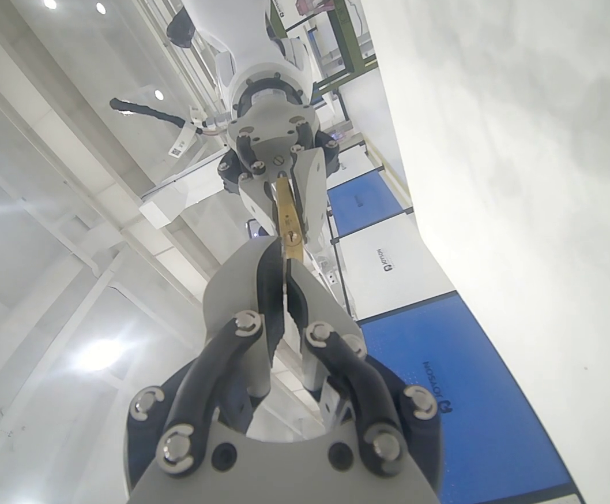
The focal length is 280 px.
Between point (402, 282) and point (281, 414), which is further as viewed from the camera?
point (281, 414)

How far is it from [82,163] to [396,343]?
4128mm

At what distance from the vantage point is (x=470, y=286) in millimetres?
500

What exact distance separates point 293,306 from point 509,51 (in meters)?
0.249

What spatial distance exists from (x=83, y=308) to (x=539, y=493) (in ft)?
13.278

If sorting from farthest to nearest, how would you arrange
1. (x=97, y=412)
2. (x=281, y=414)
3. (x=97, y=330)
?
(x=281, y=414), (x=97, y=330), (x=97, y=412)

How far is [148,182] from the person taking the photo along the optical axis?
4334mm

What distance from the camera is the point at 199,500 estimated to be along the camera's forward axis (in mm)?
48

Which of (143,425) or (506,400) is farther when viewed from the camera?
(506,400)

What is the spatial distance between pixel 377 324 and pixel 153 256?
3214 mm

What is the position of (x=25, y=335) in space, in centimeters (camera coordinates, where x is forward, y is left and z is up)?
(236.3, 269.8, -80.0)

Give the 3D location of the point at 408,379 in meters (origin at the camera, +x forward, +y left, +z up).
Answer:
(2.086, -0.794, -0.975)

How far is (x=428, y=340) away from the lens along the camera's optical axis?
7.371ft

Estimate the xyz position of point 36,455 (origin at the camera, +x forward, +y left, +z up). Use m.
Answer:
(2.164, 2.498, -1.894)

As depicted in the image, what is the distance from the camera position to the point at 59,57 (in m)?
3.292

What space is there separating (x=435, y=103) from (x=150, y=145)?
4949 mm

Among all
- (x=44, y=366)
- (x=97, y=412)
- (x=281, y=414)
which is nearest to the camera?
(x=44, y=366)

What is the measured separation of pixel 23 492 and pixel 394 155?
5.298m

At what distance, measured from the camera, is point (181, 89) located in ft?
14.541

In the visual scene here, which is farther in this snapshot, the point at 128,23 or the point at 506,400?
the point at 128,23

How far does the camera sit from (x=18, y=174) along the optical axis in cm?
271.4

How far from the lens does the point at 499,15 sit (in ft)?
0.643

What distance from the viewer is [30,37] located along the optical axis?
2.996m
